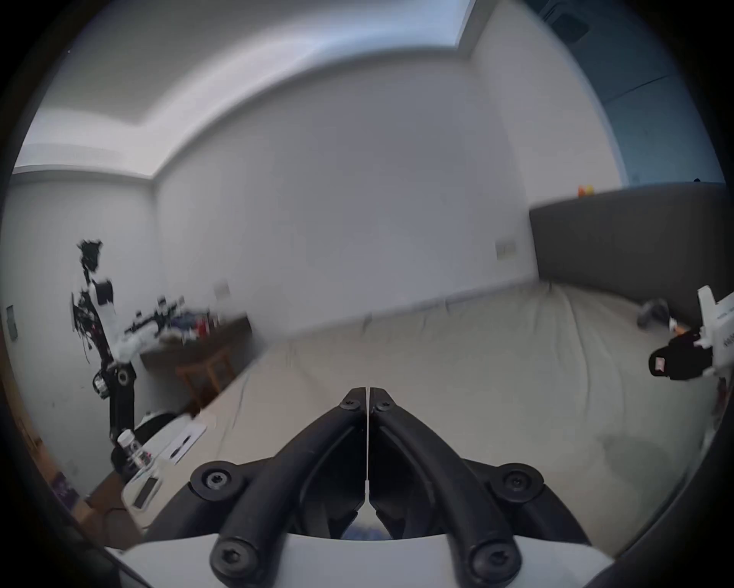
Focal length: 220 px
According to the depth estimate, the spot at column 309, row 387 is 2.6 ft from the camera.
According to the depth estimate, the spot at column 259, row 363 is 3.8 ft from the camera.
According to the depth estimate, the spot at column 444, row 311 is 4.0 ft from the camera.
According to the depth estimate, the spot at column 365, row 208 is 4.4 ft from the camera.
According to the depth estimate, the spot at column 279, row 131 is 4.0 ft from the camera.
